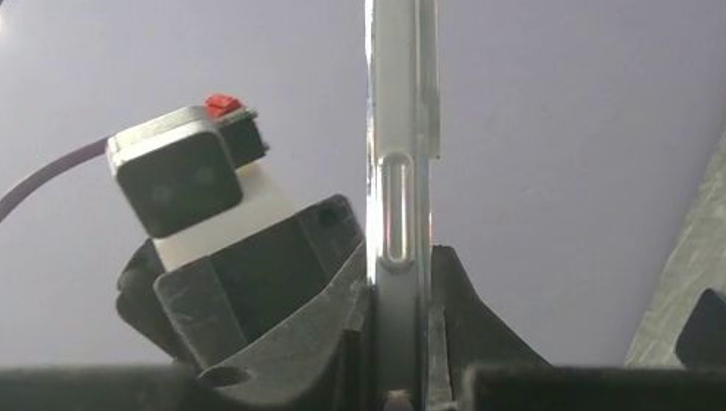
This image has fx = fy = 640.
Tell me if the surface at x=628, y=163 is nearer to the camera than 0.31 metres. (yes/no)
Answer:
No
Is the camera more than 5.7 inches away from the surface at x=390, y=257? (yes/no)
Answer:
No
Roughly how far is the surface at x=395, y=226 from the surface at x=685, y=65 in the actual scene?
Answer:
Close to 770 millimetres.
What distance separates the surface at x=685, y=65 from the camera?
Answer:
Roughly 744 millimetres from the viewpoint.
